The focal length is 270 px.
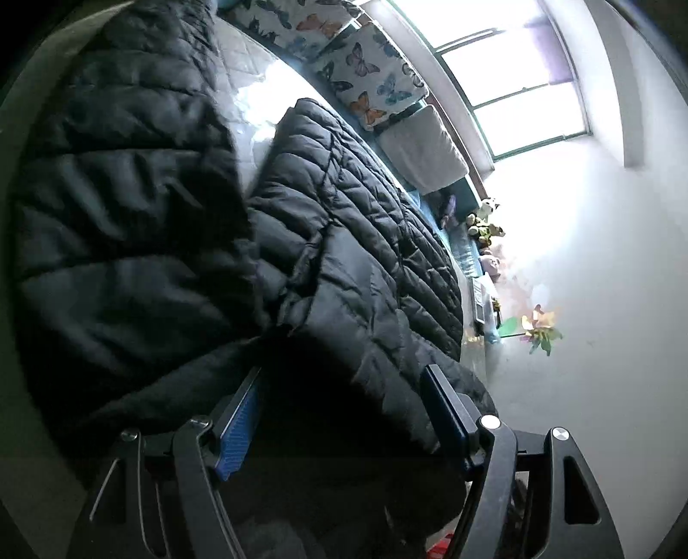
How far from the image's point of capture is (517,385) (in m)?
1.291

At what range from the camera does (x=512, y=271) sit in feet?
5.260

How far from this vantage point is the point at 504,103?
63.74 inches

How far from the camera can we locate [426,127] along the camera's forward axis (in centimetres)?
126.8

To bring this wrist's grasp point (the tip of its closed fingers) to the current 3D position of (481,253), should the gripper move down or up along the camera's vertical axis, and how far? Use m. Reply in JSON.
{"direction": "up", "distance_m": 0.370}

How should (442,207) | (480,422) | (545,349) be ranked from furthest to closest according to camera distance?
(442,207) > (545,349) > (480,422)

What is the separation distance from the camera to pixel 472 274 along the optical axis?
157.1 cm

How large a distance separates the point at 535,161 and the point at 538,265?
3.942ft

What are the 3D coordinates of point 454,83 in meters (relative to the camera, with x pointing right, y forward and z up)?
(0.874, 1.535, 1.818)

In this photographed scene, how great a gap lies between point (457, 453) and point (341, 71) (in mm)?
1515

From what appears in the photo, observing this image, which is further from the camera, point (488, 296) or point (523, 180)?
point (523, 180)

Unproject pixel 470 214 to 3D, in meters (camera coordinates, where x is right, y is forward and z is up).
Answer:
(0.911, 1.802, 0.651)

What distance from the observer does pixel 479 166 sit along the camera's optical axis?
6.803 feet

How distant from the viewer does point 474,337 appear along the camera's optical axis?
65.0cm

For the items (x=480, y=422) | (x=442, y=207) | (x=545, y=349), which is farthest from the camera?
(x=442, y=207)

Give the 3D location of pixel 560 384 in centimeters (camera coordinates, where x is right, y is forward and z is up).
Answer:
(120.7, 111.9, -48.3)

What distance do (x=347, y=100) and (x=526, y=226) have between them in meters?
1.555

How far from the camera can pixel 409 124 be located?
126.2cm

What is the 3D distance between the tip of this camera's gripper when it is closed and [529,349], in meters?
1.638

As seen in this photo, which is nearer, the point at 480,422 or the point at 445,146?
the point at 480,422

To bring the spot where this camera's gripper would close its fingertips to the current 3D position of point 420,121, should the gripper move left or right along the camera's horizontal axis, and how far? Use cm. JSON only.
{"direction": "right", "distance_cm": 40.5}

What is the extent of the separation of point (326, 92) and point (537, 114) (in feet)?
6.957

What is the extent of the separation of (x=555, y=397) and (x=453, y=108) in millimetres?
2245

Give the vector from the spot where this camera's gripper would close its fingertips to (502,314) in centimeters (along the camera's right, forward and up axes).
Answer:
(98.6, 139.8, -5.8)

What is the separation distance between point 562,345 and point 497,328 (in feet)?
1.474

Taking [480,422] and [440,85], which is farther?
[440,85]

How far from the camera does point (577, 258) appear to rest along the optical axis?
51.11 inches
